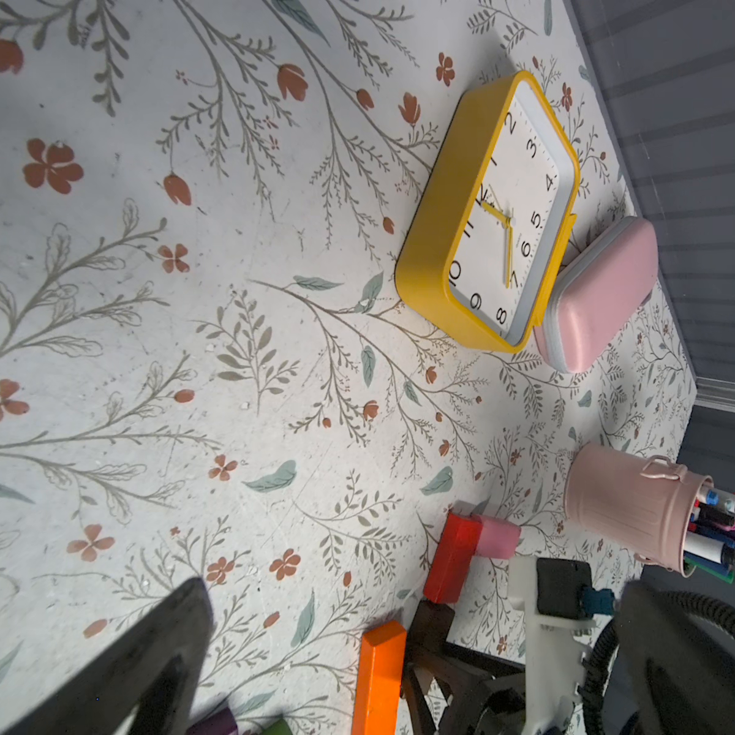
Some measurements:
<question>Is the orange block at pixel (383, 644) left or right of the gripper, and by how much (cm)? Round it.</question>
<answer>I'd say 2 cm to the left.</answer>
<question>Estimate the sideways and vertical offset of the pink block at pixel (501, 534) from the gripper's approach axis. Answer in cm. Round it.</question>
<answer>The alignment correction needed for the pink block at pixel (501, 534) in the tool frame is 7 cm to the right and 18 cm down.</answer>
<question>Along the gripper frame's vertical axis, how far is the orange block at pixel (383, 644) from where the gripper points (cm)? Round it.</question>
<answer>The up/down move of the end effector in its own frame that lines it up with the orange block at pixel (383, 644) is 18 cm down.</answer>
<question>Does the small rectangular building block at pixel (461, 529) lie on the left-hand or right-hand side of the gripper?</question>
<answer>Right!</answer>
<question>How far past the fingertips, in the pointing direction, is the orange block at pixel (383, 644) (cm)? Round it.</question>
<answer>10 cm along the approach axis.</answer>
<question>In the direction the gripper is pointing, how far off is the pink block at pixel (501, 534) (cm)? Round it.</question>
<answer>I'd say 19 cm.</answer>
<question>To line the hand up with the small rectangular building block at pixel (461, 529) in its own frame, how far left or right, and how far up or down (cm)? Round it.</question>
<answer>It's 3 cm to the right and 15 cm down in the gripper's frame.</answer>
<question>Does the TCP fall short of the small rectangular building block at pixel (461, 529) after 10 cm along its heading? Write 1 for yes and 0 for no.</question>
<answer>1</answer>
